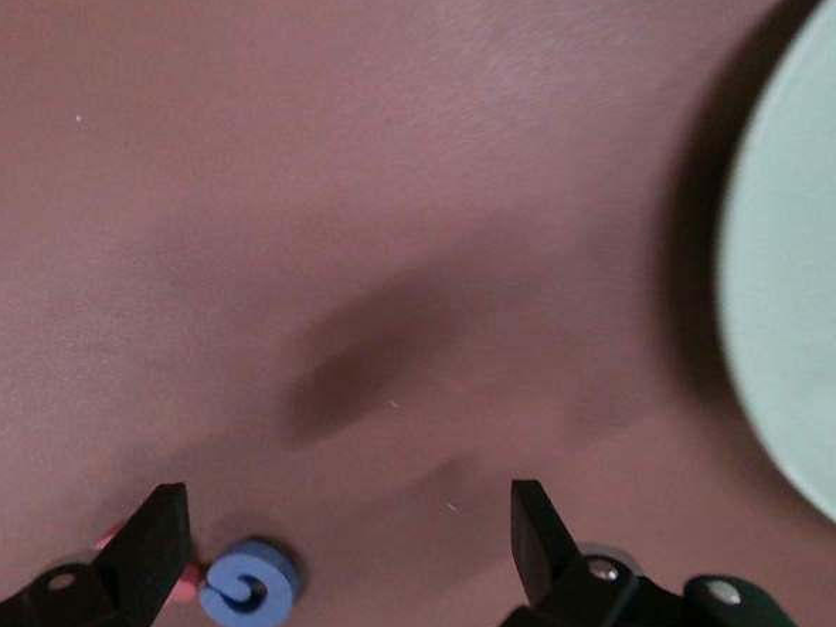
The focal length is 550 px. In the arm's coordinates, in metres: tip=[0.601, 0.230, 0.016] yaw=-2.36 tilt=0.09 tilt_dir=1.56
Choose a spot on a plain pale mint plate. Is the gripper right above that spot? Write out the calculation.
Plain pale mint plate: at (777, 233)
Where the gripper would land: (356, 458)
Offset right in the picture ≈ 0.127 m
Offset up in the picture ≈ 0.075 m
Picture right, in the arm's axes = (cos(yaw), sin(yaw)) = (cos(-2.36), sin(-2.36)) = (-0.710, -0.704)
Picture up, in the arm's axes = (-sin(yaw), cos(yaw)) = (0.704, -0.710)
Move = offset right · picture right + offset up · picture up = 0.127 · (-0.710, -0.704) + 0.075 · (0.704, -0.710) = (-0.037, -0.143) m
Target = tip + move = (0.601, 0.230) + (-0.037, -0.143) = (0.564, 0.087) m
Distance to move = √((-0.037)² + (-0.143)²) = 0.148 m
Lined up (within 0.02 m)? 0.148 ≥ 0.02, so no
